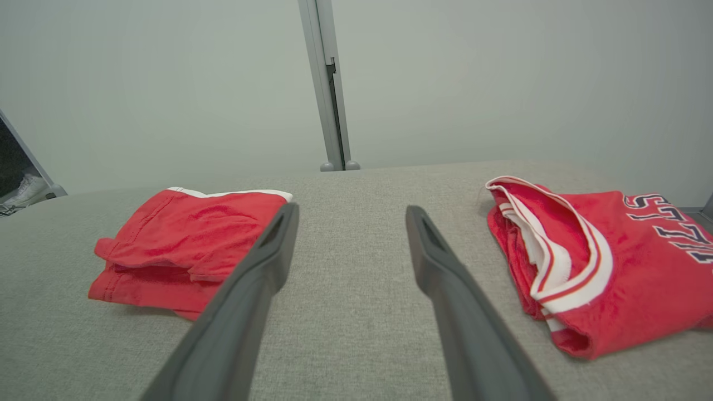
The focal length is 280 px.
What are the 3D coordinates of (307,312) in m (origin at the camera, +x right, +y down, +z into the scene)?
(-0.039, 0.095, 0.222)

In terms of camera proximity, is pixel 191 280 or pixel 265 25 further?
pixel 265 25

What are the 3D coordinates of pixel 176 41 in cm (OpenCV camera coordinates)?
(-40.7, -35.5, 60.4)

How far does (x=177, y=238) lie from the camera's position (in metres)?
0.242

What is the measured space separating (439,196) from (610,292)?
0.189 metres

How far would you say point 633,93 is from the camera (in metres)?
0.573

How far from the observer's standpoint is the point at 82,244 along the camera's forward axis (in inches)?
13.44

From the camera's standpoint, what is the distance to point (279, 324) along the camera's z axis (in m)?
0.217

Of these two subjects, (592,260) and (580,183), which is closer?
(592,260)

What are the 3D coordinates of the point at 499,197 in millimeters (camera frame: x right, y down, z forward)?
(152, 0, 286)

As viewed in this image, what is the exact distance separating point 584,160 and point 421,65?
48.2 centimetres

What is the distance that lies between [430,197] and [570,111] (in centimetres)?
51.9

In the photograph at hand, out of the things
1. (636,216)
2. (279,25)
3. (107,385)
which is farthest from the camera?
(279,25)

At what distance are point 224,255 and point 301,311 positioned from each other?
0.253 ft

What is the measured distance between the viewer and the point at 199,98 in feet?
2.212

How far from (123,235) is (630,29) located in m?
0.897

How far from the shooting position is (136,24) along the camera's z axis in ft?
1.934

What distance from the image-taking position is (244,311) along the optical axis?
6.5 centimetres

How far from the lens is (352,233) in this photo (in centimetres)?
29.9

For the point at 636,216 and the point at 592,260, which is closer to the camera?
the point at 592,260

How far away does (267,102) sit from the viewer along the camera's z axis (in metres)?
0.666

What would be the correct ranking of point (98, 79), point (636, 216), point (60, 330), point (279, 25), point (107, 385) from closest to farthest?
point (107, 385) → point (60, 330) → point (636, 216) → point (279, 25) → point (98, 79)
